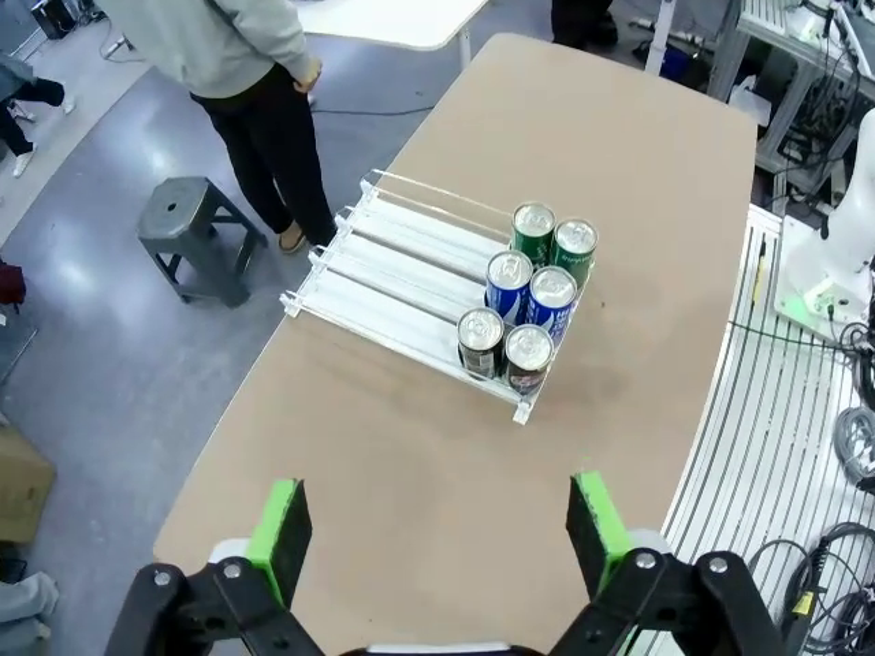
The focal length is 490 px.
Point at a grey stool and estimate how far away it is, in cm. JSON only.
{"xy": [181, 215], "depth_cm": 141.3}
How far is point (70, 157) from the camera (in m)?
2.299
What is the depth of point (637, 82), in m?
0.848
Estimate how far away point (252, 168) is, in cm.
141.7
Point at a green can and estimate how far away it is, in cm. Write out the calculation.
Pixel: (533, 217)
Edge pixels: (513, 230), (553, 238)
Apparent size = √((553 - 513)² + (238 - 230)²) = 41 px
Real size ≈ 4.8 cm
Distance = focal length × real size / apparent size = 490 × 4.8 / 41 = 57.4 cm
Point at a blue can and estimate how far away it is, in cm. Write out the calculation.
Pixel: (509, 272)
Edge pixels: (487, 284), (528, 290)
Apparent size = √((528 - 487)² + (290 - 284)²) = 41 px
Real size ≈ 4.6 cm
Distance = focal length × real size / apparent size = 490 × 4.6 / 41 = 55.0 cm
